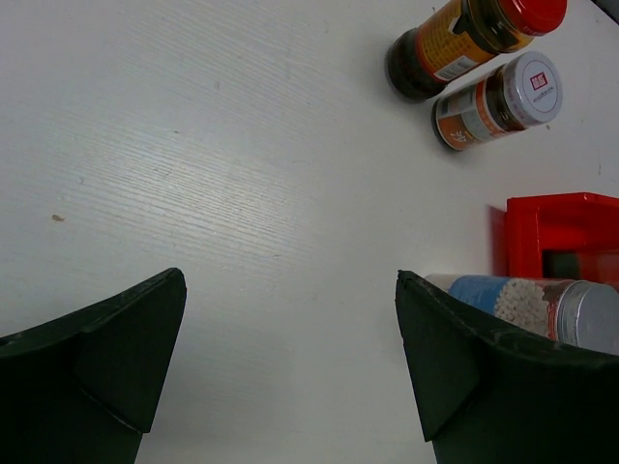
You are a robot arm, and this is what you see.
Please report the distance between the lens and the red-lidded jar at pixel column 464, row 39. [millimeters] It's about 291 mm away.
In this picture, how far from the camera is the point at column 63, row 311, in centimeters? It's roughly 24.9 cm from the lens.
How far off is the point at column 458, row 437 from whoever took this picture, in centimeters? Roughly 9.0 cm.
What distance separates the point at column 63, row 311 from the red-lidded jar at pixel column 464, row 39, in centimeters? Around 35.2 cm.
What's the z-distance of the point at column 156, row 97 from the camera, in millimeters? Its depth is about 282 mm.
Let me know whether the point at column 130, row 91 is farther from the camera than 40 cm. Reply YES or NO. NO
